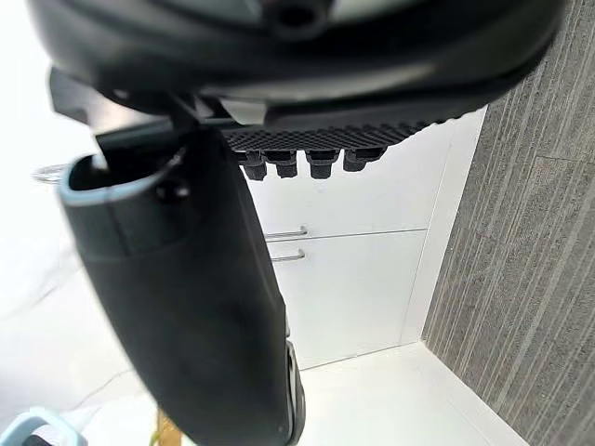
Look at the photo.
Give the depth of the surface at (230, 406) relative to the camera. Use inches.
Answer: About 2.7in
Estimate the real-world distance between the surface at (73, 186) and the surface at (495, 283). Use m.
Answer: About 0.906m
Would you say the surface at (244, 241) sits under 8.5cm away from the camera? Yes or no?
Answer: Yes
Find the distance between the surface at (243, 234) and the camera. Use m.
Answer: About 0.065m
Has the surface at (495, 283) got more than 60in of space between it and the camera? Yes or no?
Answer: No
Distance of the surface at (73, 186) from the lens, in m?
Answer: About 0.049m
